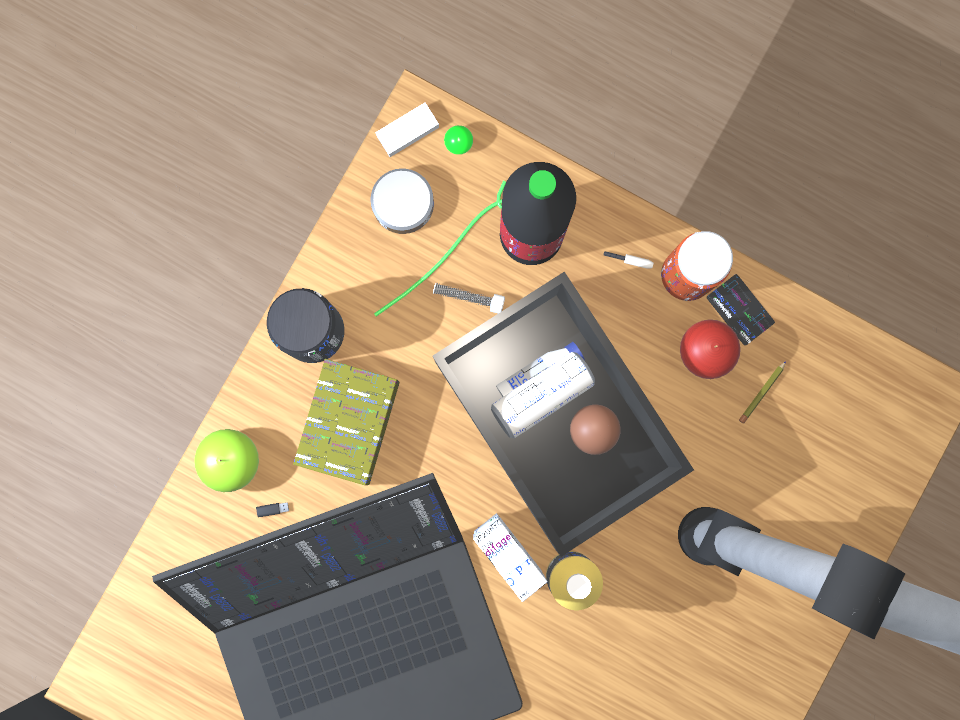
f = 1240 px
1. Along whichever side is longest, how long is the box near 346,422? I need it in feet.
0.5 feet
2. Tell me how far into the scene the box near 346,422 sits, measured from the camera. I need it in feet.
5.3 feet
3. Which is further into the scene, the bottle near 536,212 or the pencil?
The pencil
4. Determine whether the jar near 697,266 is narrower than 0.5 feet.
Yes
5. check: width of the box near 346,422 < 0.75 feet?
Yes
